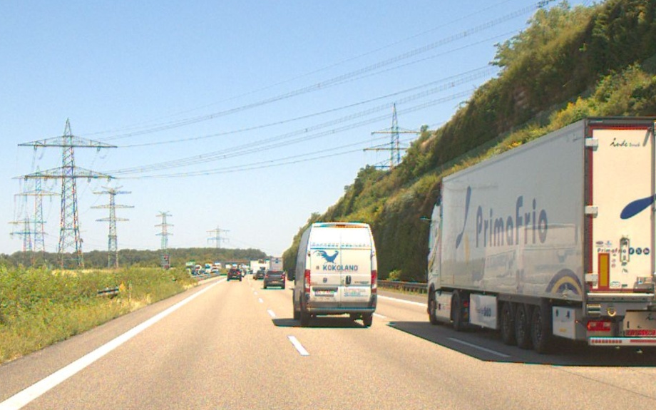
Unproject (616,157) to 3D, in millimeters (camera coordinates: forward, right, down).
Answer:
(18773, 4577, -705)

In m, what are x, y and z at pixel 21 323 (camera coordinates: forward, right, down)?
(23.00, -6.25, 2.29)

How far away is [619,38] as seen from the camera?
68953mm

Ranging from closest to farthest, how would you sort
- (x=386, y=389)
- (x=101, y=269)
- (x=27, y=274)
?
(x=386, y=389), (x=27, y=274), (x=101, y=269)

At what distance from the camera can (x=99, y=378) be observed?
16.0 m

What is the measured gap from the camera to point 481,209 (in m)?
27.9

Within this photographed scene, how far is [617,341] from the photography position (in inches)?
729

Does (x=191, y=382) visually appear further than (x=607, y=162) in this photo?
No

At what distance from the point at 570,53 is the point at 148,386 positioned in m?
69.2

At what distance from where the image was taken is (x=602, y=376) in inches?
678

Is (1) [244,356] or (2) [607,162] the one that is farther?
(1) [244,356]

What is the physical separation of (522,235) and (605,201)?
5.40 metres

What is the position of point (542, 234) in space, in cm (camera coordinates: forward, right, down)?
(2228, 408, 55)

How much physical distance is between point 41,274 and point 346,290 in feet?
25.9

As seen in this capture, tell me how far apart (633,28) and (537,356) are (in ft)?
165

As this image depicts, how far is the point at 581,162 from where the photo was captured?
19.3m

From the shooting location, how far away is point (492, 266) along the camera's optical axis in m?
26.7

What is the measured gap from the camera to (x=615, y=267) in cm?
1850

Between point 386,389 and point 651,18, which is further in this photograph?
point 651,18

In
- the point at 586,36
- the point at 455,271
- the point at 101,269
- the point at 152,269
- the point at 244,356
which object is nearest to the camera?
the point at 244,356

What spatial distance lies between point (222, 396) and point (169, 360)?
5492 mm

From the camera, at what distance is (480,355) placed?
69.0ft

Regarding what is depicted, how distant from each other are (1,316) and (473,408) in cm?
1394
